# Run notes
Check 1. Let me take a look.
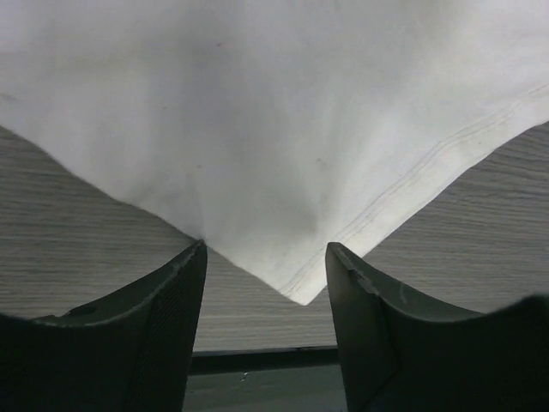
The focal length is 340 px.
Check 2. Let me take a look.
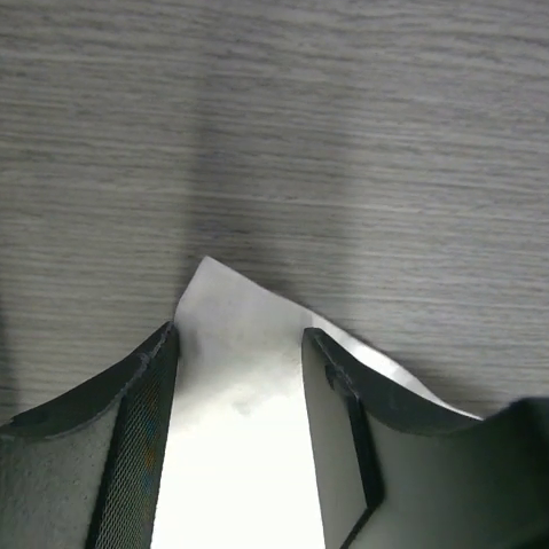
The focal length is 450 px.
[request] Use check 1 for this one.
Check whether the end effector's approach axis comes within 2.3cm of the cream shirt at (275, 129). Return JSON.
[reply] {"estimate": false}
